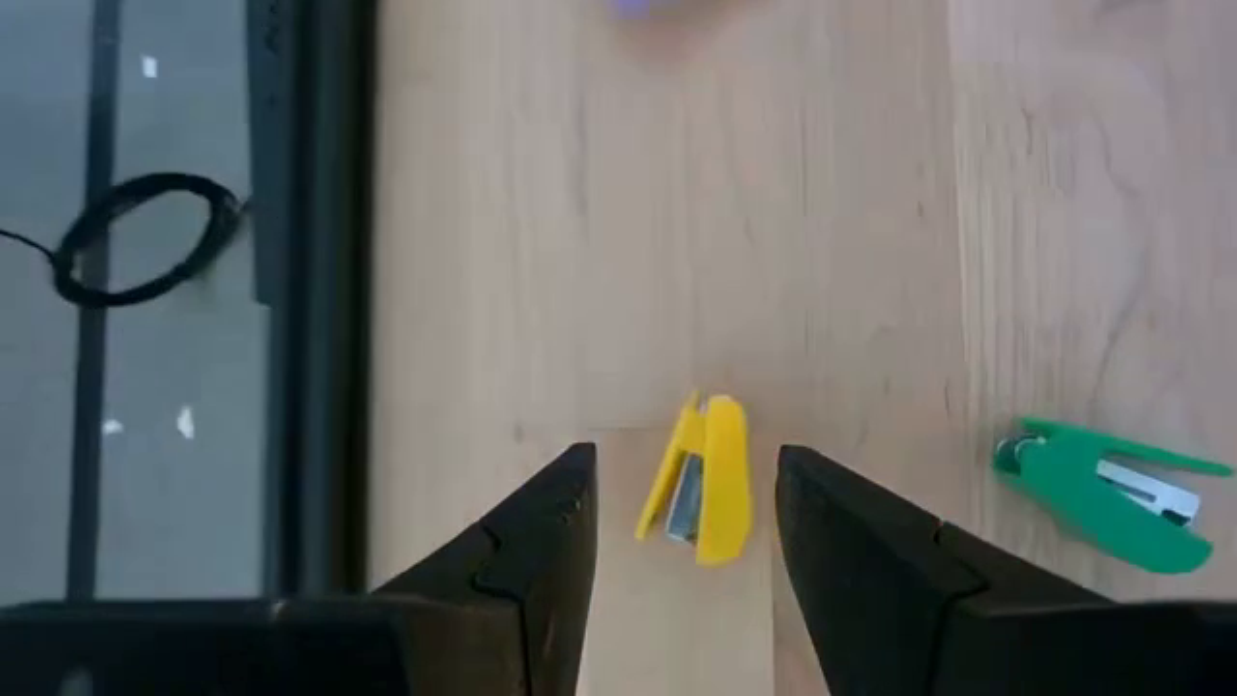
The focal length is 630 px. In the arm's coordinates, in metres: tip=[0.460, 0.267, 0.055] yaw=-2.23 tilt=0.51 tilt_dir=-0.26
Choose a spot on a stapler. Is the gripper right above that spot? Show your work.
Stapler: at (702, 470)
Spot straight below the gripper: (699, 456)
Error right in the picture: about 0.000 m
Error up in the picture: about -0.004 m
Picture right, in the arm's axes = (cos(yaw), sin(yaw)) = (cos(-2.23), sin(-2.23)) = (-0.612, -0.790)
Picture up, in the arm's axes = (-sin(yaw), cos(yaw)) = (0.790, -0.612)
Move = error right * picture right + error up * picture up = 0.000 * (-0.612, -0.790) + (-0.004) * (0.790, -0.612) = (-0.003, 0.002) m
New position = tip + move = (0.460, 0.267) + (-0.003, 0.002) = (0.457, 0.269) m
Distance to move = sqrt((-0.003)^2 + 0.002^2) = 0.004 m
Lined up (within 0.02 m)? 0.004 < 0.02, so yes
